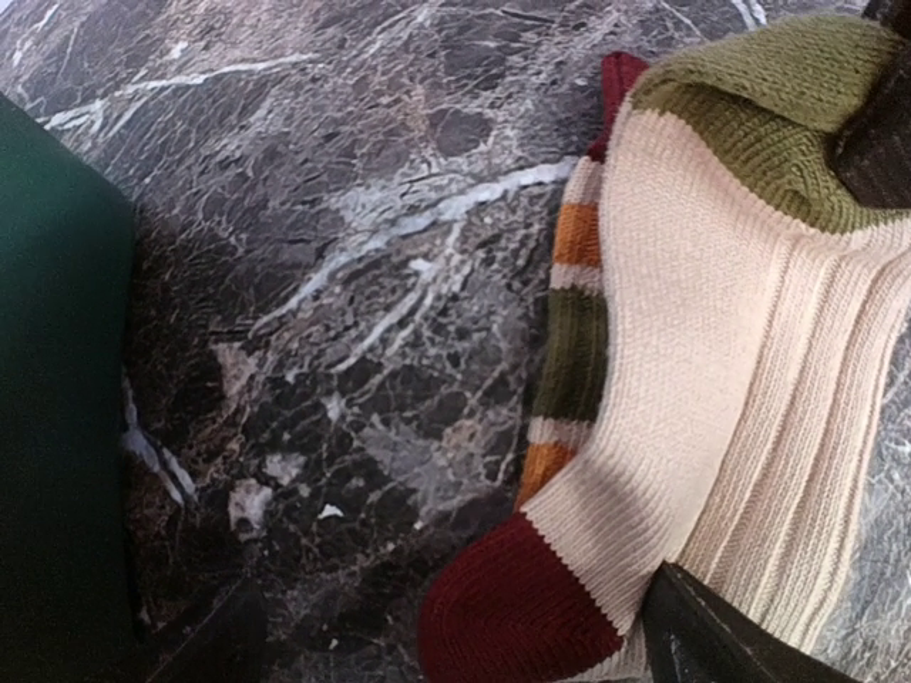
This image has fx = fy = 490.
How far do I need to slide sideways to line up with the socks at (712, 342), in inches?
Right: 2.1in
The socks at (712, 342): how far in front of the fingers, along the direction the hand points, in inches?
Roughly 0.8in
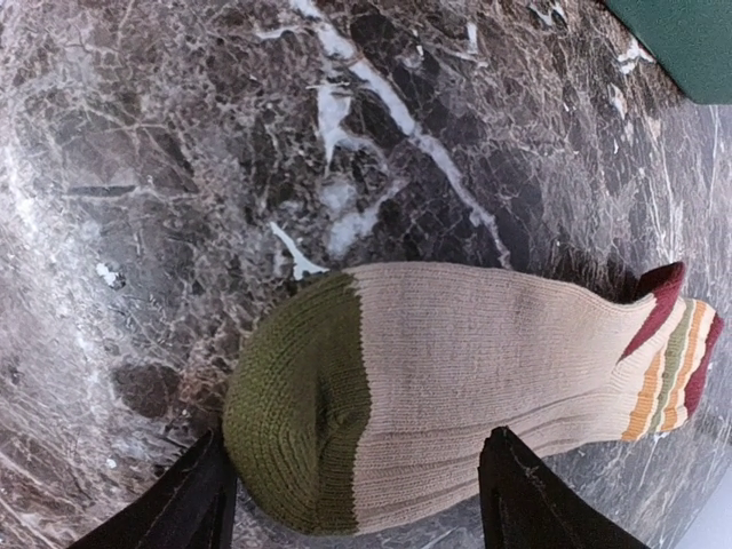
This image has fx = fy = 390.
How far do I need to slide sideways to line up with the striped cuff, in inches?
Right: 7.2in
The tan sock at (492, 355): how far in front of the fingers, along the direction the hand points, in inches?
Roughly 1.2in
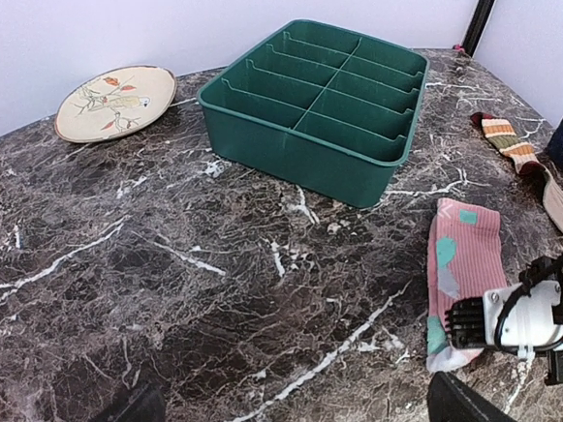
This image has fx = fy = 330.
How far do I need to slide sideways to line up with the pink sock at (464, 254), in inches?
Right: 7.2in
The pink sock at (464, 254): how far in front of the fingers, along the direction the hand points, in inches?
Roughly 8.5in
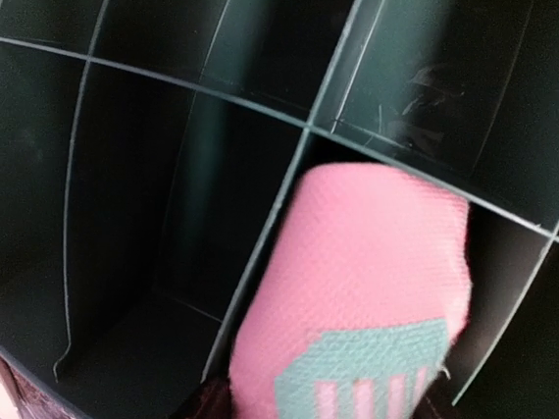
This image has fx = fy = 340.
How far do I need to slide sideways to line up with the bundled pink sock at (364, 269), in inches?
Right: 0.4in
